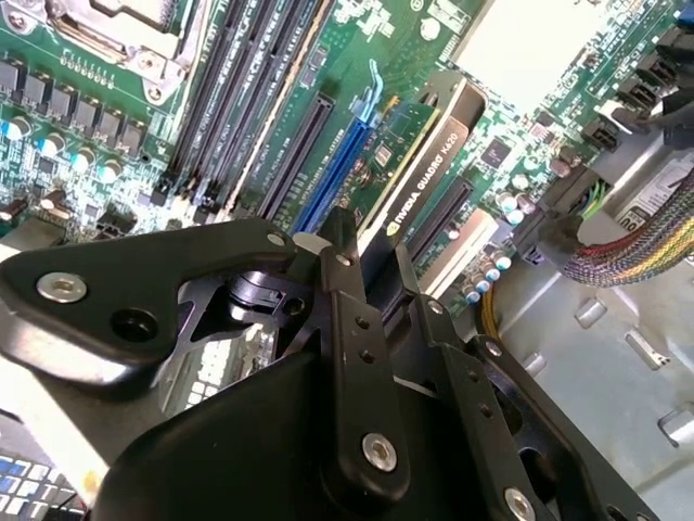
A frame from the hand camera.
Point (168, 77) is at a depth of 185 millimetres.
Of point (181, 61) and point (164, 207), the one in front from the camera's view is point (181, 61).
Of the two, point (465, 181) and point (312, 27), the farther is point (465, 181).
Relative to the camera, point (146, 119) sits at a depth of 196 millimetres.
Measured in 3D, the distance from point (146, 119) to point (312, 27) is 86 millimetres.
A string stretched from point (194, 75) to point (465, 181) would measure 135 millimetres.
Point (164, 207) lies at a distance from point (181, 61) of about 72 millimetres.
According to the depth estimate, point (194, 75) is 186 millimetres from the camera.
